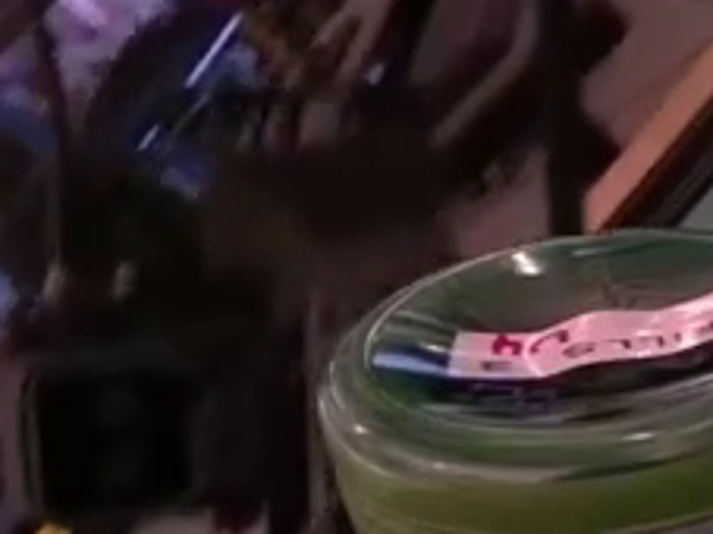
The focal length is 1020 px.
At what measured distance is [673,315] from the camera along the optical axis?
0.283 ft

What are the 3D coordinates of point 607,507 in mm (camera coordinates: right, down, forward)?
(18, 17, 70)

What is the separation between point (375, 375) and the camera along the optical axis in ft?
0.292

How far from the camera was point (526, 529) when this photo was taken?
0.072 meters

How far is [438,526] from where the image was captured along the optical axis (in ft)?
0.250

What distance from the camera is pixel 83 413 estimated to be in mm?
280

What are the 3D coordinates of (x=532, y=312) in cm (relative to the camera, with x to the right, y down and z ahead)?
(1.6, 0.4, 9.4)

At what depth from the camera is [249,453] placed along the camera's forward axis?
11.24 inches

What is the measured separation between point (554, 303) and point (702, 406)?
0.082 feet

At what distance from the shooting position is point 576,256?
0.339ft

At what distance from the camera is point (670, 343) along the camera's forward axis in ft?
0.268

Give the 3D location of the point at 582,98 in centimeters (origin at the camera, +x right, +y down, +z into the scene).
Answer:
(13.1, -9.6, 58.4)

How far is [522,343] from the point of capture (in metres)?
0.088
